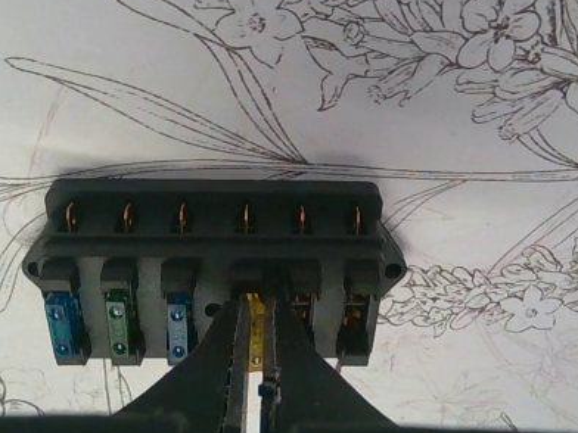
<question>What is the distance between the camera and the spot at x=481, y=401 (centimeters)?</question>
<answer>21.8 centimeters</answer>
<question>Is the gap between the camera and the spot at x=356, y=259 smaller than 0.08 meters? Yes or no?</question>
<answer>no</answer>
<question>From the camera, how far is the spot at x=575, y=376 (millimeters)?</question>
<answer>215 millimeters</answer>
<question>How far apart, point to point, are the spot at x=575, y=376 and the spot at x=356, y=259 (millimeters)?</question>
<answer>117 millimeters</answer>
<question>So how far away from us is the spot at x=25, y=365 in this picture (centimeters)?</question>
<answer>19.5 centimeters</answer>
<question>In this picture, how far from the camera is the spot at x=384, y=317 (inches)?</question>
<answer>7.7 inches</answer>
